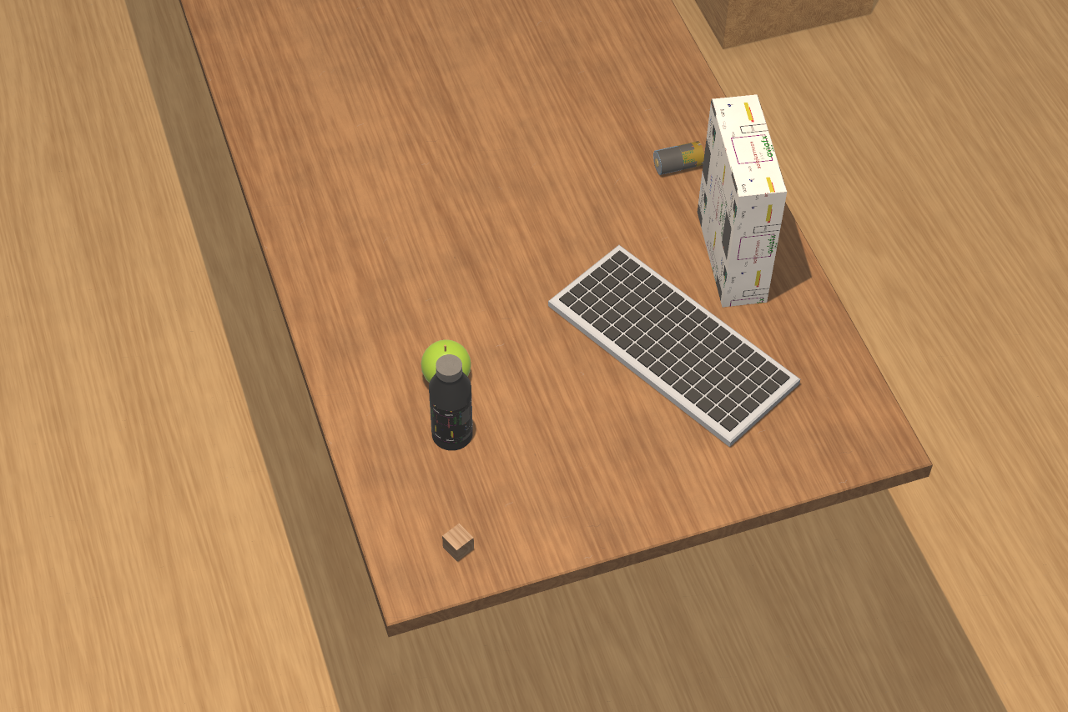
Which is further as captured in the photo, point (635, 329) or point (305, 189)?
point (305, 189)

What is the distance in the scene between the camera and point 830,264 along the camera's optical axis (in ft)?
11.096

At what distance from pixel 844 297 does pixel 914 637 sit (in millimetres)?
699

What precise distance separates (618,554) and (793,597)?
3.176 ft

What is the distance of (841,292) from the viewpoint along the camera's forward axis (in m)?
3.344

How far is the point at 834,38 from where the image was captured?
3740 millimetres

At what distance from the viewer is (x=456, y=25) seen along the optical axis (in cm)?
258.0

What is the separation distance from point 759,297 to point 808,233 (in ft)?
3.891

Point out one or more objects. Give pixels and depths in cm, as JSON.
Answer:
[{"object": "block", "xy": [458, 542], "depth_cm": 204.7}, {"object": "bottle", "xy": [450, 404], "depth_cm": 207.4}]

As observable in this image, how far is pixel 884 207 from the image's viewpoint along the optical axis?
346.8 cm

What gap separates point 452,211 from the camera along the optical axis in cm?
237.3

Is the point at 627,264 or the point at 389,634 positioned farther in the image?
the point at 627,264

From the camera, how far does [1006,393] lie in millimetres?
3212

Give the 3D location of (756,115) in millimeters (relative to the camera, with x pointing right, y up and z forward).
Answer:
(268, 290, 2190)

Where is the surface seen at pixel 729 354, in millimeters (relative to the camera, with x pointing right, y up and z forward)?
(240, 2, 2221)

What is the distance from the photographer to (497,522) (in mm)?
2093

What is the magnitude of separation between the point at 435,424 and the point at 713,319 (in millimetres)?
385

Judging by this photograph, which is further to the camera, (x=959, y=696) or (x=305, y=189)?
(x=959, y=696)
